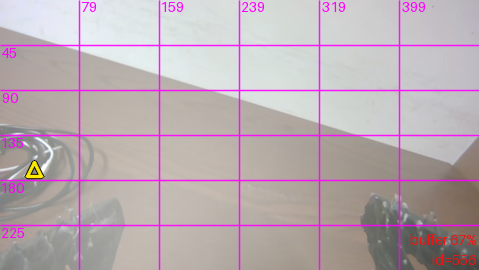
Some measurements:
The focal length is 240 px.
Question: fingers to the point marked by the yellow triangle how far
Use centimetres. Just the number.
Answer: 28.7

